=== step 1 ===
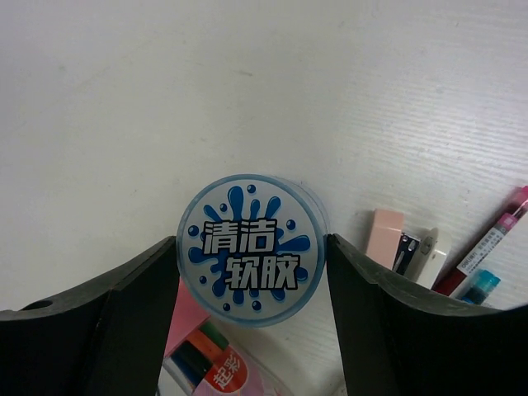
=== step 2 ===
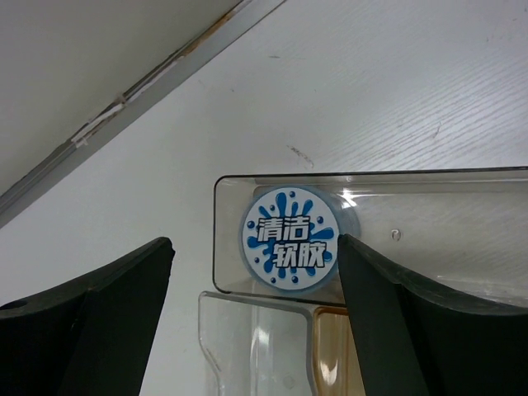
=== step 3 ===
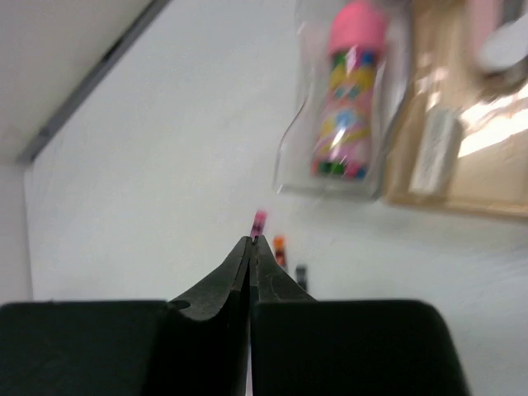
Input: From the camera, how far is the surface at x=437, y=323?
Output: 0.033 meters
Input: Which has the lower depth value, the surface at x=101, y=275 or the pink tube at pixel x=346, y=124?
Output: the pink tube at pixel x=346, y=124
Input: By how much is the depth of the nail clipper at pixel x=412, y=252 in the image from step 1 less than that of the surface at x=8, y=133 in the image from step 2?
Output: 0.153 meters
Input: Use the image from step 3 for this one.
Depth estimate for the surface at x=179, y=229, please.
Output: 0.390 meters
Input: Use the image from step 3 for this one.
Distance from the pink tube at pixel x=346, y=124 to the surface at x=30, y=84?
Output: 0.583 meters
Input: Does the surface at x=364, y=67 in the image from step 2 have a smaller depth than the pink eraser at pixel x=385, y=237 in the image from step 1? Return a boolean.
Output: false
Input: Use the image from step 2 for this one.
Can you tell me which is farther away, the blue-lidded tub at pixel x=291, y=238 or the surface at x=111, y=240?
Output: the surface at x=111, y=240
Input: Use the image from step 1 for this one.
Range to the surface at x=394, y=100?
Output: 0.194 meters
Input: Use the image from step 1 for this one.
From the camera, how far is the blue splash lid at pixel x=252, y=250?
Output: 0.135 meters
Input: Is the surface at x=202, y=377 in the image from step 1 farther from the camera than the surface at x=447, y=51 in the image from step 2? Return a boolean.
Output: false
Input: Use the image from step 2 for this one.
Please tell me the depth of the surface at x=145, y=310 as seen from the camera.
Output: 0.117 meters
